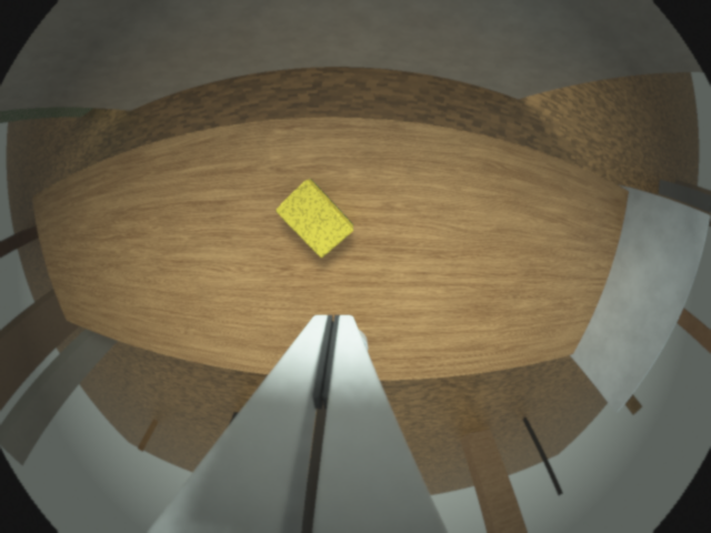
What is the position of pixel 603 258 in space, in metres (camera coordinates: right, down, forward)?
(0.653, -0.022, 0.418)

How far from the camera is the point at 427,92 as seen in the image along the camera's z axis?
808mm

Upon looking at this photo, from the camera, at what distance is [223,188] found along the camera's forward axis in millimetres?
361

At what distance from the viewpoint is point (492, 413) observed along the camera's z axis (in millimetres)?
1669

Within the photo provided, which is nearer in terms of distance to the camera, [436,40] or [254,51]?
[436,40]

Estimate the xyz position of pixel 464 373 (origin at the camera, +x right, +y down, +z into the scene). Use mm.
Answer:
(273, 267, 537)

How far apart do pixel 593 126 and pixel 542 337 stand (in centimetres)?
135.1

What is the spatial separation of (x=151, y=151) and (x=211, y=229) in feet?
0.693

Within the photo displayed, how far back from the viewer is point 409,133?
1.098ft

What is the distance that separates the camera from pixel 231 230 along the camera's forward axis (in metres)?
0.391

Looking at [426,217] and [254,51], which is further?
[254,51]

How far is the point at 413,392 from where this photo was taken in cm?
146.7

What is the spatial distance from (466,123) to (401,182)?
2.580ft

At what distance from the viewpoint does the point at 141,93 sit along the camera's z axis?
0.609 m

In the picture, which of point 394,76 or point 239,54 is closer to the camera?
point 239,54

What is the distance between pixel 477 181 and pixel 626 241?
0.525 metres

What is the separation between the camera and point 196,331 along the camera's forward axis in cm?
48.0

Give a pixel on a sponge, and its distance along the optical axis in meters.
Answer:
[314, 218], 0.348 meters
